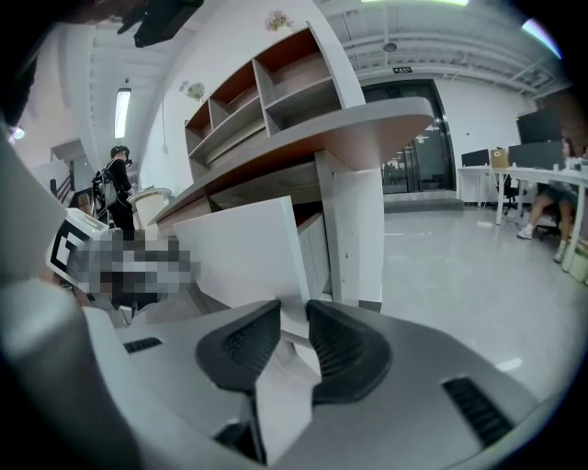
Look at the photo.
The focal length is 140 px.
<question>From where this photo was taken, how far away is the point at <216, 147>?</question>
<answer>0.61 metres</answer>
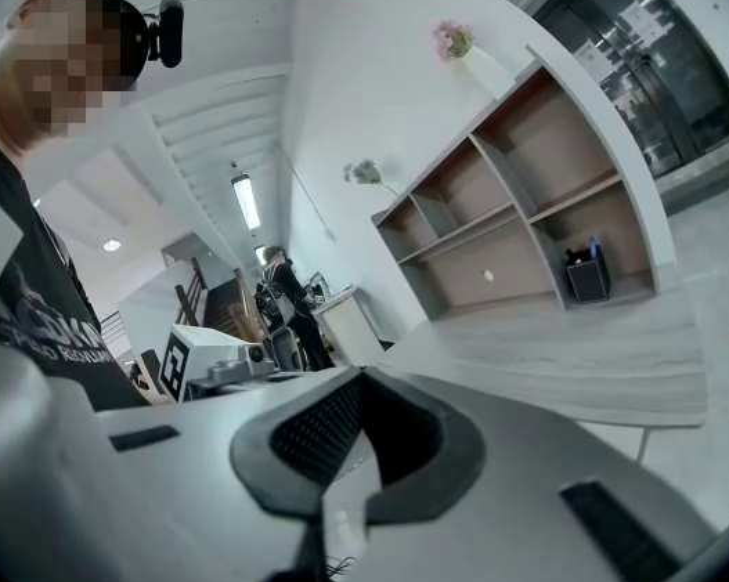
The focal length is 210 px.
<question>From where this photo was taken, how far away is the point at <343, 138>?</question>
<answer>0.99 metres</answer>
